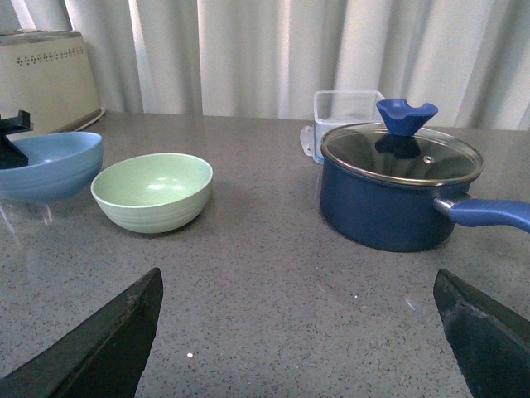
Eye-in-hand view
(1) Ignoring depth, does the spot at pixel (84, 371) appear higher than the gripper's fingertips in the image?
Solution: No.
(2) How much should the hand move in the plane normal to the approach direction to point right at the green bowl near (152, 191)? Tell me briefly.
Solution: You'd move 0.16 m left and 0.14 m down.
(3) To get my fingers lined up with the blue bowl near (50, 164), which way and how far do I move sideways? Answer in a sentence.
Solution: In the left-right direction, the blue bowl near (50, 164) is displaced from the claw by 0.24 m left.
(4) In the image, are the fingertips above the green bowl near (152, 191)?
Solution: No.
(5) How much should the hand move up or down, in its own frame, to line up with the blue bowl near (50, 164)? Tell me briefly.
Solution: It's 0.07 m down.
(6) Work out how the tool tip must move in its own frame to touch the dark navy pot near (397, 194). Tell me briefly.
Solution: Go 0.12 m right, 0.08 m down and 0.20 m forward.
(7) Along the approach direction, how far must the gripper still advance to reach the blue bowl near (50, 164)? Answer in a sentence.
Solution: The gripper's remaining advance to be level with the blue bowl near (50, 164) is 0.25 m.
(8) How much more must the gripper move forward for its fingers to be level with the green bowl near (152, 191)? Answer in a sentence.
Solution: The axial distance from the jaws to the green bowl near (152, 191) is 0.31 m.
